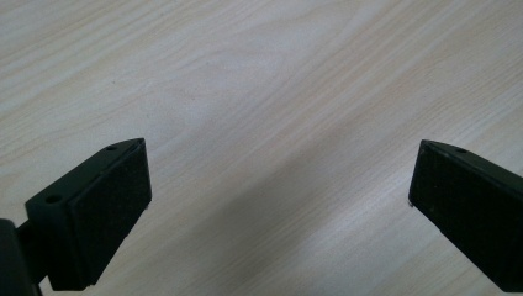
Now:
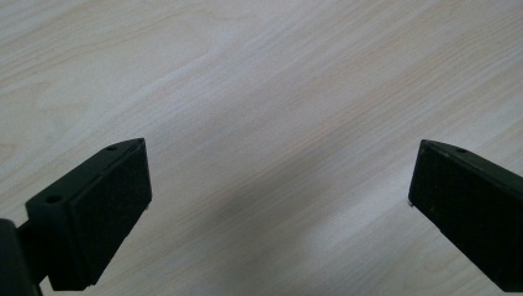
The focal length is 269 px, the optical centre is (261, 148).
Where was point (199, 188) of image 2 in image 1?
[178, 277]
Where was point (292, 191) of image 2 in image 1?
[275, 275]
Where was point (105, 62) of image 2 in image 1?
[75, 149]
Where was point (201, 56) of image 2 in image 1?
[174, 136]
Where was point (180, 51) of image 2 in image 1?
[152, 132]
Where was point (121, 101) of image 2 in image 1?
hidden
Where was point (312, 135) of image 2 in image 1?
[292, 213]
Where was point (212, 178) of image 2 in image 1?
[191, 266]
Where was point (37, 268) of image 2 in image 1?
on the gripper
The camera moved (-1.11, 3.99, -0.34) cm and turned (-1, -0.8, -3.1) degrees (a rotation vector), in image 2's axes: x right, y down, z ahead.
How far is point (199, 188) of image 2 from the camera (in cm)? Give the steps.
Same point in image 1: (178, 277)
Lens distortion: small
Without the rotation = (178, 277) rotated by (1, 0.8, 3.1) degrees = (176, 266)
Parallax in y = 266 - 188 = 78 px
Pixels from centre = 266 - 148 = 118 px
Depth = (focal length × move down - pixels from centre × move ahead) / parallax = (269 × 3.99 - 118 × (-0.34)) / 78 = (1073.31 - (-40.12)) / 78 = 1113.43 / 78 = 14.3 cm
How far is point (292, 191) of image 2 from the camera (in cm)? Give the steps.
Same point in image 1: (275, 275)
Lens distortion: small
Without the rotation = (275, 275) rotated by (1, 0.8, 3.1) degrees = (272, 270)
Parallax in y = 270 - 191 = 79 px
Pixels from centre = 270 - 148 = 122 px
Depth = (focal length × move down - pixels from centre × move ahead) / parallax = (269 × 3.99 - 122 × (-0.34)) / 79 = (1073.31 - (-41.48)) / 79 = 1114.79 / 79 = 14.1 cm
